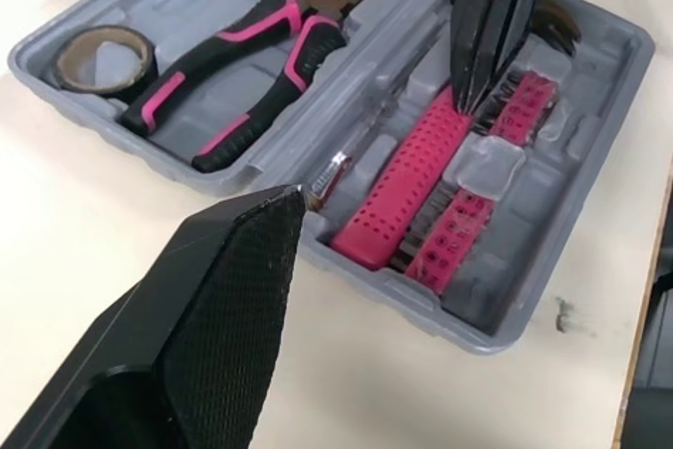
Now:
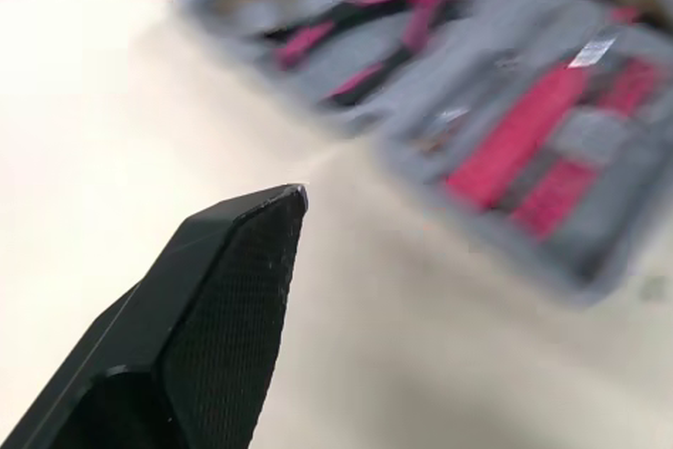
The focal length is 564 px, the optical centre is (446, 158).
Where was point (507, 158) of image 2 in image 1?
[400, 201]
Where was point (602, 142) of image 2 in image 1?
[499, 170]
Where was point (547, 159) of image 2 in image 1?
[443, 197]
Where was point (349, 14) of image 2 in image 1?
[216, 54]
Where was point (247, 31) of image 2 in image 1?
[100, 85]
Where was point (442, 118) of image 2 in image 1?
[327, 164]
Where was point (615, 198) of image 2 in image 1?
[517, 227]
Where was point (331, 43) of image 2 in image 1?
[198, 89]
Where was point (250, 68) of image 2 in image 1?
[104, 130]
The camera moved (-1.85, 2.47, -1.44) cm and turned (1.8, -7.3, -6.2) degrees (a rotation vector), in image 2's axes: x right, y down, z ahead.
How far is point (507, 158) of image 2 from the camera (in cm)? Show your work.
Match in image 1: (400, 201)
Lens distortion: small
Corrected for the turn = (400, 201) rotated by (-1.8, 7.3, 6.2) degrees = (466, 217)
Disparity in y = 217 - 158 = 59 px
Pixels from centre = 217 - 158 = 59 px
Depth = (focal length · move down - pixels from centre · move ahead) / disparity = (564 · 2.47 - 59 · (-1.44)) / 59 = (1393.08 - (-84.96)) / 59 = 1478.04 / 59 = 25.1 cm
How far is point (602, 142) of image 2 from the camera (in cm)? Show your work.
Match in image 1: (499, 170)
Lens distortion: small
Corrected for the turn = (499, 170) rotated by (-1.8, 7.3, 6.2) degrees = (570, 198)
Disparity in y = 198 - 142 = 56 px
Pixels from centre = 198 - 158 = 40 px
Depth = (focal length · move down - pixels from centre · move ahead) / disparity = (564 · 2.47 - 40 · (-1.44)) / 56 = (1393.08 - (-57.6)) / 56 = 1450.68 / 56 = 25.9 cm
